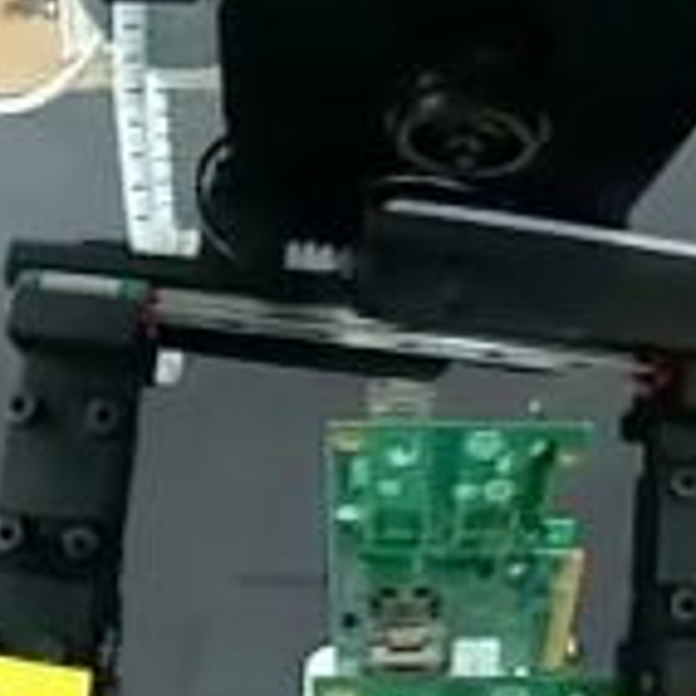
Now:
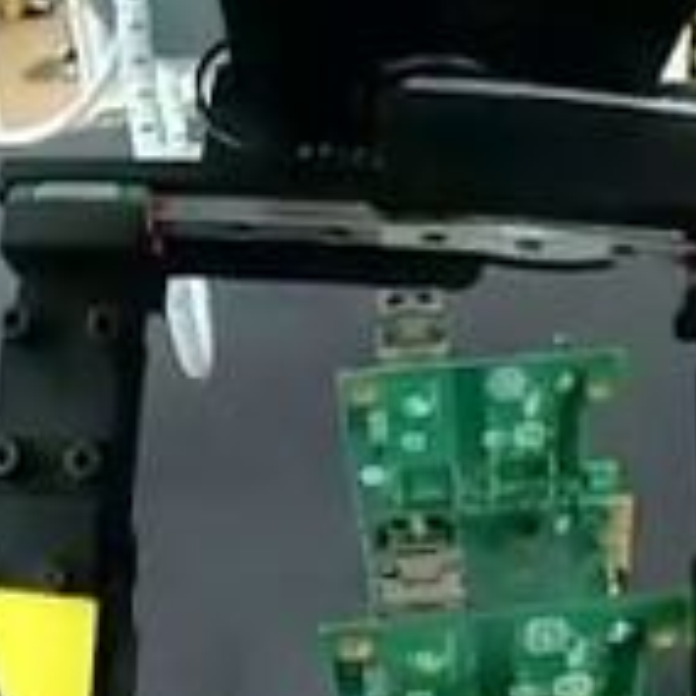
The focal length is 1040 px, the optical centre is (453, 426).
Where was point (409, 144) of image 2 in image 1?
[390, 265]
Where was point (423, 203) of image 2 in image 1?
[399, 318]
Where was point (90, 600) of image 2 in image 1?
[86, 670]
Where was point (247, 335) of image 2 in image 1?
hidden
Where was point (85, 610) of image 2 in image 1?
[81, 679]
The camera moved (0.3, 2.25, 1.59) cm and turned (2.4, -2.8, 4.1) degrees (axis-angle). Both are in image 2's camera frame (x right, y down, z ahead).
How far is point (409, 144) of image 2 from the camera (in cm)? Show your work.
Same point in image 1: (390, 265)
Lens distortion: too large to triangulate
Depth ≈ 14.8 cm
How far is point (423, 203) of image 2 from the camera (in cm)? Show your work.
Same point in image 1: (399, 318)
Lens distortion: small
With the camera's turn undone = (399, 318) rotated by (-2.4, 2.8, -4.1) degrees = (444, 364)
Disparity in y = 364 − 203 = 161 px
Pixels from centre = 364 − 426 = -62 px
Depth = (focal length × move down − pixels from centre × move ahead) / disparity = (1040 × 2.25 − (-62) × 1.59) / 161 = (2340 − (-98.58)) / 161 = 2438.58 / 161 = 15.1 cm
